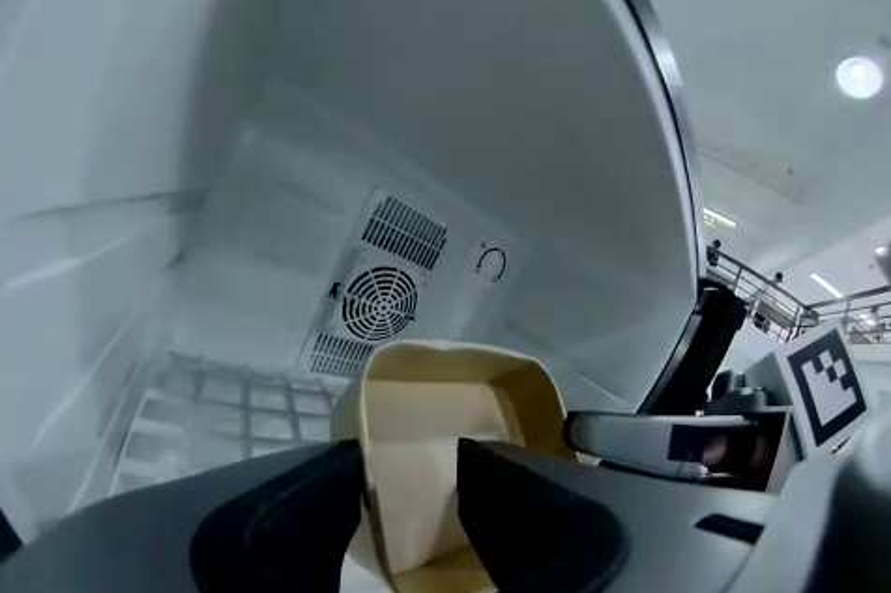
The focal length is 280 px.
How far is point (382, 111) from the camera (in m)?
0.200
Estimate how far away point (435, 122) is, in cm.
21.3
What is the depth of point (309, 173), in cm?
21.3
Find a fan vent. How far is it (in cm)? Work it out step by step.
Position in the image: (380, 298)
Opposite edges: (343, 304), (416, 304)
Size in pixels = 416 - 343 = 73 px
Physical size ≈ 7.7 cm
Depth = focal length * physical size / size in pixels = 280 * 7.7 / 73 = 29.5 cm
